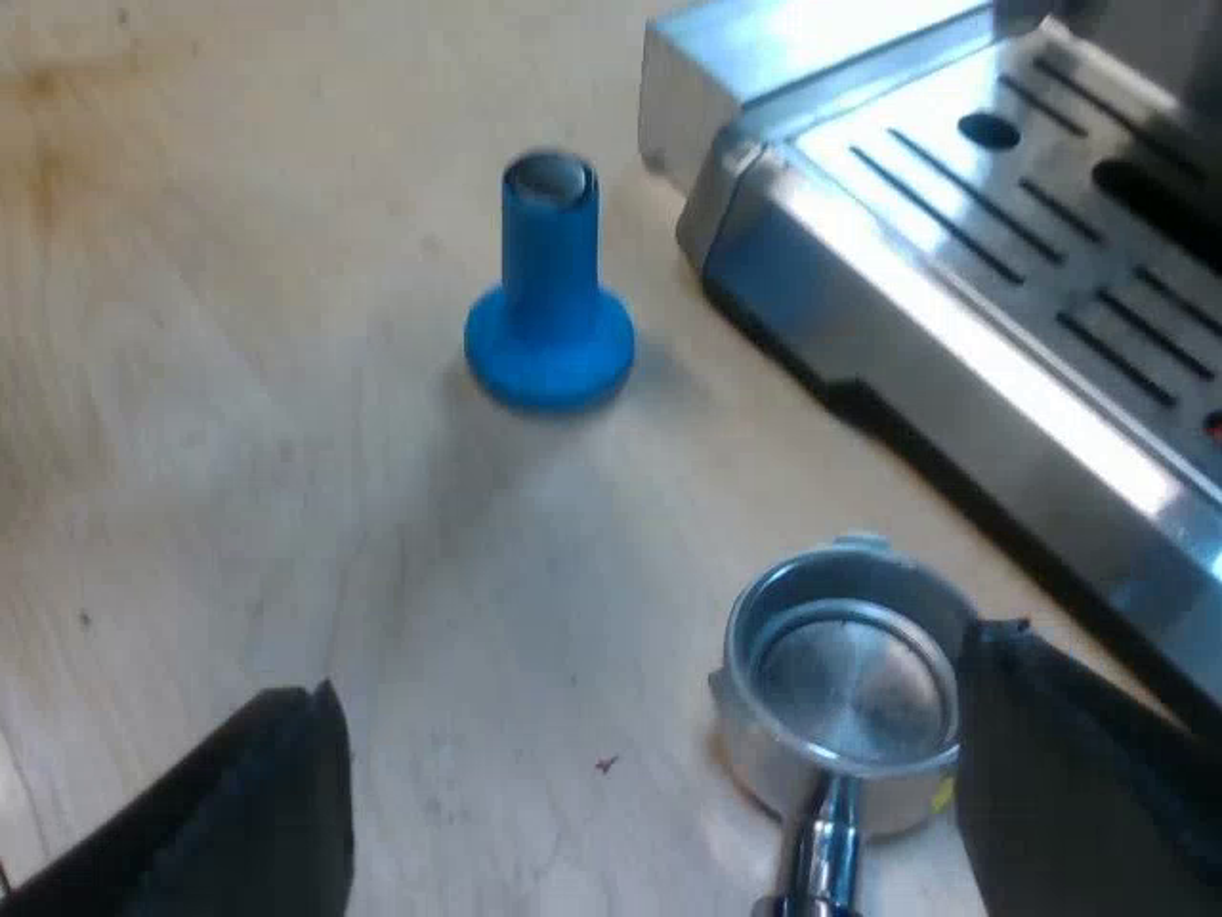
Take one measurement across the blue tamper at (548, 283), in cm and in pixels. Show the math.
Real size ≈ 7.1 cm
Edges: (548, 151), (548, 409)
Apparent size = 409 - 151 = 258 px
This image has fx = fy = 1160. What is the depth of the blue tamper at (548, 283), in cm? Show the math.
Depth = focal length × real size / apparent size = 1160 × 7.1 / 258 = 31.9 cm
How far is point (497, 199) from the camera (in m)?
0.40
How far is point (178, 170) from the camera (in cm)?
39.8
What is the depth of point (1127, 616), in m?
0.28
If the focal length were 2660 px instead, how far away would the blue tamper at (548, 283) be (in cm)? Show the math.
Depth = focal length × real size / apparent size = 2660 × 7.1 / 258 = 73.2 cm
